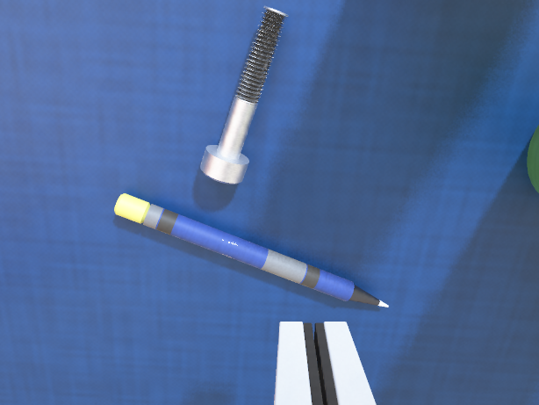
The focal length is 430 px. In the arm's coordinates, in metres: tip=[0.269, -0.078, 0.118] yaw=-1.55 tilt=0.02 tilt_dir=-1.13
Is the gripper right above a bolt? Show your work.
Bolt: pixel (243, 107)
Where the gripper would land: (291, 211)
Error right in the image ≈ -0.016 m
Error up in the image ≈ 0.041 m
Image right, in the arm's axes = (cos(yaw), sin(yaw)) = (cos(-1.55), sin(-1.55)) = (0.021, -1.000)
Image up, in the arm's axes = (-sin(yaw), cos(yaw)) = (1.000, 0.021)
Move = error right · image right + error up · image up = -0.016 · (0.021, -1.000) + 0.041 · (1.000, 0.021) = (0.041, 0.017) m
Goal = tip + move = (0.269, -0.078) + (0.041, 0.017) = (0.310, -0.061) m
Distance to move = √(0.041² + 0.017²) = 0.044 m
Lined up (within 0.02 m)? 0.044 ≥ 0.02, so no
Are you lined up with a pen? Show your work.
Pen: pixel (240, 249)
Where the gripper would land: (291, 211)
Error right in the image ≈ -0.018 m
Error up in the image ≈ -0.012 m
Image right, in the arm's axes = (cos(yaw), sin(yaw)) = (cos(-1.55), sin(-1.55)) = (0.021, -1.000)
Image up, in the arm's axes = (-sin(yaw), cos(yaw)) = (1.000, 0.021)
Move = error right · image right + error up · image up = -0.018 · (0.021, -1.000) + (-0.012) · (1.000, 0.021) = (-0.012, 0.018) m
Goal = tip + move = (0.269, -0.078) + (-0.012, 0.018) = (0.257, -0.060) m
Distance to move = √((-0.012)² + 0.018²) = 0.022 m
Lined up (within 0.02 m)? 0.022 ≥ 0.02, so no
